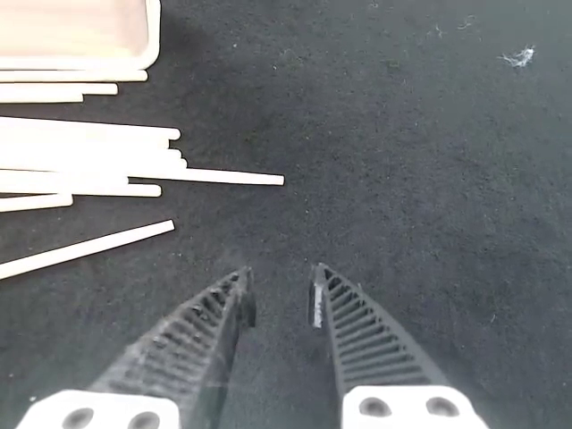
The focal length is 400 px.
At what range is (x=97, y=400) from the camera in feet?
0.262

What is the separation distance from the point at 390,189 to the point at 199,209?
0.371 feet

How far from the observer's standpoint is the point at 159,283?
0.206 meters

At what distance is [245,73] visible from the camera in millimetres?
257

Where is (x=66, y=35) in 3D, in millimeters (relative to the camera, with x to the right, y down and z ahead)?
(-120, -97, 227)

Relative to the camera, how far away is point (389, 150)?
25.3 cm

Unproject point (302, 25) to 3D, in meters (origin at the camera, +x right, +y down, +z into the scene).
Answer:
(0.015, -0.124, 0.276)

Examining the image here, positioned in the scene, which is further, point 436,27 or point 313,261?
point 436,27

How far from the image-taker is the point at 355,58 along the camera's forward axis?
0.274 m

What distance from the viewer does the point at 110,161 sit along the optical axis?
8.56 inches

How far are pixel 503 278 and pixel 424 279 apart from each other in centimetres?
4.9

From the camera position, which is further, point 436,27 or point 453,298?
point 436,27

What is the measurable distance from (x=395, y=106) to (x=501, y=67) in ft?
0.312

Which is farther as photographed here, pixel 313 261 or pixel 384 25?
pixel 384 25

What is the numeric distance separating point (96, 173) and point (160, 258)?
56mm

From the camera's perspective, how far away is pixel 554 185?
0.265m

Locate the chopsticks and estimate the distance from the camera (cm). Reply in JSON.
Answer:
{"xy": [90, 171], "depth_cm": 21.4}

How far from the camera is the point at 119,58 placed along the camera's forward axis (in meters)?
0.239
